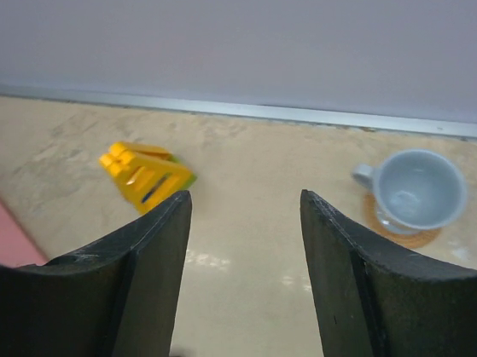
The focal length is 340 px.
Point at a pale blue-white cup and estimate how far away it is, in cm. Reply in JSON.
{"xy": [419, 189], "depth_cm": 39.4}
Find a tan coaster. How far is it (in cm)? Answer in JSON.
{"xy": [403, 237], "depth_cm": 41.7}
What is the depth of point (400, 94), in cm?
45.6
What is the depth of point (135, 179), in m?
0.407
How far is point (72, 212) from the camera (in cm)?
53.7
